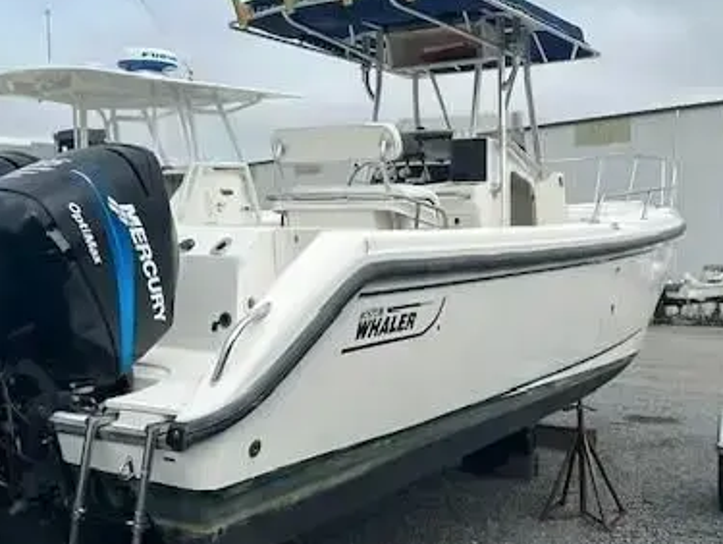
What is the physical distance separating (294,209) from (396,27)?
5.78ft

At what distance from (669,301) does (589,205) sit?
491 inches

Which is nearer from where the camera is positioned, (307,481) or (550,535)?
(307,481)

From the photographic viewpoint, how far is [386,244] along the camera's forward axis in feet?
10.6

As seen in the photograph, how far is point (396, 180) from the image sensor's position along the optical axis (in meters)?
5.61

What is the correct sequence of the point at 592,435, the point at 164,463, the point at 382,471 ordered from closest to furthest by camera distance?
the point at 164,463 → the point at 382,471 → the point at 592,435

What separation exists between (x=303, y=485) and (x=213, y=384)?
20.3 inches

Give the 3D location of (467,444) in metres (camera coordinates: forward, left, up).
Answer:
(3.98, -0.43, -0.70)

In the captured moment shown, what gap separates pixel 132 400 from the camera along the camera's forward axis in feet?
8.98

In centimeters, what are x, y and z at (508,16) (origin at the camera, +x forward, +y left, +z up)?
(533, -82, 143)

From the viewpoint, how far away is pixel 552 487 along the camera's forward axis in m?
5.62

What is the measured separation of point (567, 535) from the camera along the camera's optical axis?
4789 millimetres

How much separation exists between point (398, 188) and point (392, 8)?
1.35m

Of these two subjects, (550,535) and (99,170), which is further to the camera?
(550,535)

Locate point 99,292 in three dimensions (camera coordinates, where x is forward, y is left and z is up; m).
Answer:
(2.68, 0.73, -0.05)

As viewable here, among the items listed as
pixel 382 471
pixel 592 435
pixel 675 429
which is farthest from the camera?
pixel 675 429

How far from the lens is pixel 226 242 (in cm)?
355

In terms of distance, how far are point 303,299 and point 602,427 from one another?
5.02m

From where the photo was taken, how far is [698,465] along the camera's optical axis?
20.1 feet

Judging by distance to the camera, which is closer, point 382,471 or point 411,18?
point 382,471

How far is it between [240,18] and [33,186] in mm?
3297

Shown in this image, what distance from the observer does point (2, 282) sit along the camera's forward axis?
8.52 feet

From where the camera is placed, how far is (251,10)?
565 cm
